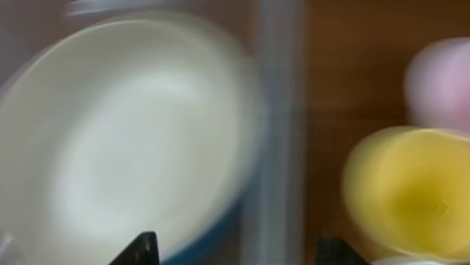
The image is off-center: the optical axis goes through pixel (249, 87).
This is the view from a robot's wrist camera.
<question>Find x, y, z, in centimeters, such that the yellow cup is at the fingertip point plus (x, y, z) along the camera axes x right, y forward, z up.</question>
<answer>[11.8, 20.6, -2.6]</answer>
